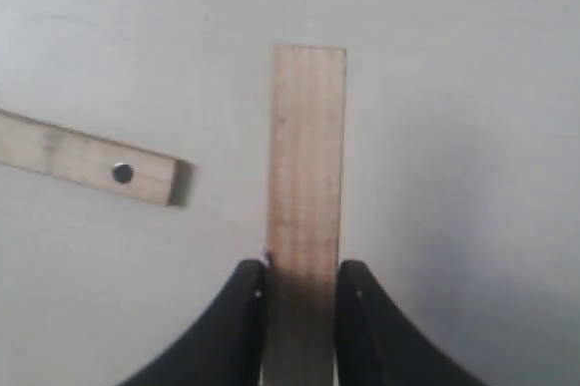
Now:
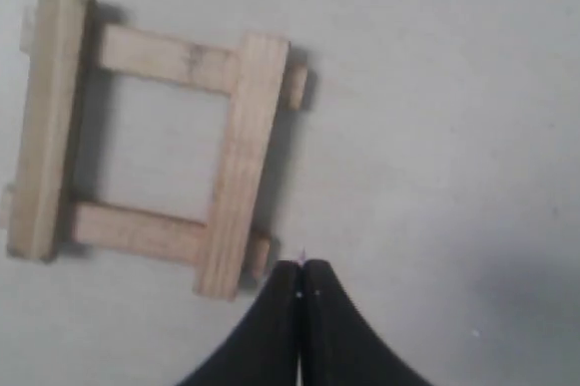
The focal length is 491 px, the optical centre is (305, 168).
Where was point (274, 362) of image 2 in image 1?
on the gripper
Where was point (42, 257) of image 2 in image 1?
out of view
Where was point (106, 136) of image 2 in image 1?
hidden
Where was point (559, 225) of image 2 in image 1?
out of view
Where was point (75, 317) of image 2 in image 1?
out of view
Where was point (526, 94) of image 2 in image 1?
out of view
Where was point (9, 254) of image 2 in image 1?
out of view
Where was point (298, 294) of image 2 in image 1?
on the gripper
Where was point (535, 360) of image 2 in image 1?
out of view
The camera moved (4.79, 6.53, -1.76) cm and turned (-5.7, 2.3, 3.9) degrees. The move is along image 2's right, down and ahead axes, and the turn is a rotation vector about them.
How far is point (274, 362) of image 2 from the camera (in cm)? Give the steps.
Match in image 1: it moves with the camera, so can't triangulate
Estimated depth: about 7.4 cm
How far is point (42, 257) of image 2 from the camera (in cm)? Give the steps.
Match in image 1: out of view, so can't triangulate
Estimated depth: about 19.2 cm
